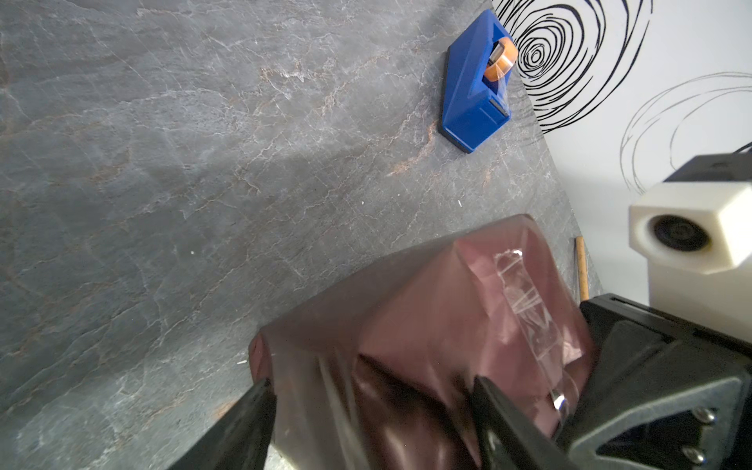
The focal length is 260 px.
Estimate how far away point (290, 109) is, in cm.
22.5
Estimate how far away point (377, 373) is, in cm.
8.1
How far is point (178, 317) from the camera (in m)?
0.155
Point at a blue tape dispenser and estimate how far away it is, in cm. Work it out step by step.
Location: (474, 89)
Edge pixels: (443, 77), (507, 84)
Span in pixels = √((507 - 443)² + (84 - 77)²) = 64 px
True span ≈ 8.1 cm
Depth = focal length · true span / span in pixels = 260 · 8.1 / 64 = 32.9 cm
